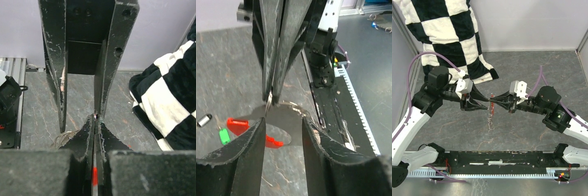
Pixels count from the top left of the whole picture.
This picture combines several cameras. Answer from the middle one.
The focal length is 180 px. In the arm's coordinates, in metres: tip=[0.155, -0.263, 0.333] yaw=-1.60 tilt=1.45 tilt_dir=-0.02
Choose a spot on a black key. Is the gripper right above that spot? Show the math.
Black key: at (203, 120)
Going straight down, the gripper lands at: (295, 179)
Offset right in the picture ≈ -0.258 m
Offset up in the picture ≈ 0.157 m
Picture right, in the arm's axes = (cos(yaw), sin(yaw)) = (cos(-1.60), sin(-1.60)) = (-0.029, -1.000)
Picture up, in the arm's axes = (-sin(yaw), cos(yaw)) = (1.000, -0.029)
Move = offset right × picture right + offset up × picture up = -0.258 × (-0.029, -1.000) + 0.157 × (1.000, -0.029) = (0.164, 0.253) m
Target = tip + move = (0.155, -0.263) + (0.164, 0.253) = (0.319, -0.010) m
Length of the move = √(0.164² + 0.253²) = 0.302 m
Lined up (within 0.02 m)? 0.302 ≥ 0.02, so no
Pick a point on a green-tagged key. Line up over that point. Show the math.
Green-tagged key: at (224, 135)
Going straight down, the gripper lands at: (295, 179)
Offset right in the picture ≈ -0.189 m
Offset up in the picture ≈ 0.111 m
Picture right, in the arm's axes = (cos(yaw), sin(yaw)) = (cos(-1.60), sin(-1.60)) = (-0.029, -1.000)
Picture up, in the arm's axes = (-sin(yaw), cos(yaw)) = (1.000, -0.029)
Move = offset right × picture right + offset up × picture up = -0.189 × (-0.029, -1.000) + 0.111 × (1.000, -0.029) = (0.116, 0.186) m
Target = tip + move = (0.155, -0.263) + (0.116, 0.186) = (0.271, -0.077) m
Length of the move = √(0.116² + 0.186²) = 0.219 m
Lined up to begin with (within 0.02 m)? 0.219 ≥ 0.02, so no
